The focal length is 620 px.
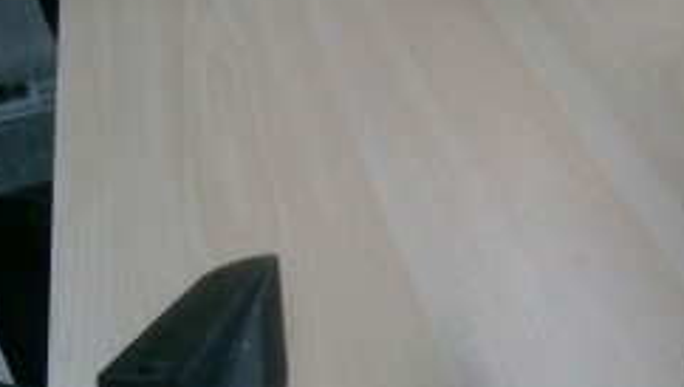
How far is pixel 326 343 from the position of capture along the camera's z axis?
0.593ft

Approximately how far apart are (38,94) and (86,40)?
113.1 cm

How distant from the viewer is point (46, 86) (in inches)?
52.33

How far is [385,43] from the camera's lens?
27.3 cm

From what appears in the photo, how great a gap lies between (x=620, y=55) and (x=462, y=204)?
0.354 feet

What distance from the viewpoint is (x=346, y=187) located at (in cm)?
22.1

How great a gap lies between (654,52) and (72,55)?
250 millimetres

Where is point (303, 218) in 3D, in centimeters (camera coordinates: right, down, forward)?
(-1.2, 0.9, 21.4)

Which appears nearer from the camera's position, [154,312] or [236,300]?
[236,300]

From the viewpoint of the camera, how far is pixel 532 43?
262 mm

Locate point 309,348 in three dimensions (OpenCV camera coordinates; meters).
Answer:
(-0.009, 0.046, 0.181)

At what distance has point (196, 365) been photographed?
71 millimetres

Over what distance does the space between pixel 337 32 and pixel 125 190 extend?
0.11m

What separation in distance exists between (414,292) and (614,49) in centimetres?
14.7

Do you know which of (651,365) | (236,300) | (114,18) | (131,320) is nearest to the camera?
(236,300)

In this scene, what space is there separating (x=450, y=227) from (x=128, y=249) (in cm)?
10.6

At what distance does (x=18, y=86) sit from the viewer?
1.34 metres

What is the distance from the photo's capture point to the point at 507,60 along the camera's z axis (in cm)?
25.7

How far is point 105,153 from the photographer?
24.7 cm

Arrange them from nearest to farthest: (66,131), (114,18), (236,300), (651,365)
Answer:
(236,300) → (651,365) → (66,131) → (114,18)

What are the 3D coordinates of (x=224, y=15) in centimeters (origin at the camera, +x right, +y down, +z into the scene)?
(-5.1, -8.0, 29.9)

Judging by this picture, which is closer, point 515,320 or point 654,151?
point 515,320

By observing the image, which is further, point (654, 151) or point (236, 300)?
point (654, 151)
